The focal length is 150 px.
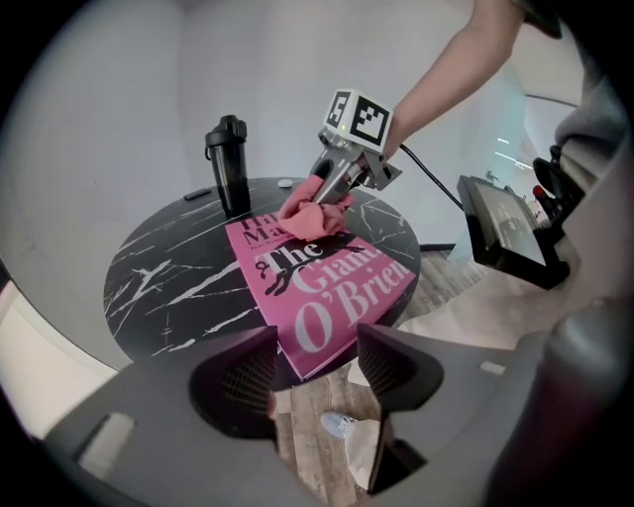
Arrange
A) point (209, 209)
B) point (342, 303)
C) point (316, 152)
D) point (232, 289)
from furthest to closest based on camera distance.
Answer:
1. point (316, 152)
2. point (209, 209)
3. point (232, 289)
4. point (342, 303)

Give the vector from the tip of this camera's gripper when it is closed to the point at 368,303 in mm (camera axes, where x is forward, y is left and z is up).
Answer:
(28, -44, 3)

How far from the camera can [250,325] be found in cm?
13.5

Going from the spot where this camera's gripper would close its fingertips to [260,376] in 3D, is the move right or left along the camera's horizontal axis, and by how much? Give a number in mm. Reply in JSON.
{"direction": "left", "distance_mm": 37}

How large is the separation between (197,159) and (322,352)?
116.2cm

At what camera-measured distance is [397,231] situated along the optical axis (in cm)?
31.3

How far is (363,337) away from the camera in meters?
0.083

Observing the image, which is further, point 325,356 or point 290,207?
point 290,207

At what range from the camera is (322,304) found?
0.380 feet

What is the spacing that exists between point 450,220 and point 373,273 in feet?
6.329

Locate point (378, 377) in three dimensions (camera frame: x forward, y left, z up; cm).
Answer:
(6.3, -3.4, -6.7)

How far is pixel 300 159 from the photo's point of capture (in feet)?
2.710

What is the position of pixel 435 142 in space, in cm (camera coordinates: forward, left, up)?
(84.9, -97.8, 90.6)

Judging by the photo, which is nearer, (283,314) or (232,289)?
(283,314)

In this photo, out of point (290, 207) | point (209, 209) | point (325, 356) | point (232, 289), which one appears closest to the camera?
point (325, 356)

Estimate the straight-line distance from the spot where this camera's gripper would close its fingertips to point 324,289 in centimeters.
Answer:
2.6

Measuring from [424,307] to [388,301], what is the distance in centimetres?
123.3

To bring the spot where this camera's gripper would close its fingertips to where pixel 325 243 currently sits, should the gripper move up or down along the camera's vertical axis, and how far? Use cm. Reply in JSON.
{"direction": "up", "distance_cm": 6.7}

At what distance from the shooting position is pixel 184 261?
0.198 metres

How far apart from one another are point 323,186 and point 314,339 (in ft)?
0.676

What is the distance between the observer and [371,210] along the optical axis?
15.59 inches

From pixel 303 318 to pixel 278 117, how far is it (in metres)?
0.993

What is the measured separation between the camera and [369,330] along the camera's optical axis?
0.080m

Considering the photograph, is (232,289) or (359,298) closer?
(359,298)

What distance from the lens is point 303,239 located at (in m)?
0.207

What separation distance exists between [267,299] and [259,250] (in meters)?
0.085

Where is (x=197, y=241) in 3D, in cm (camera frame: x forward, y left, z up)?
(24.4, 22.7, 2.3)
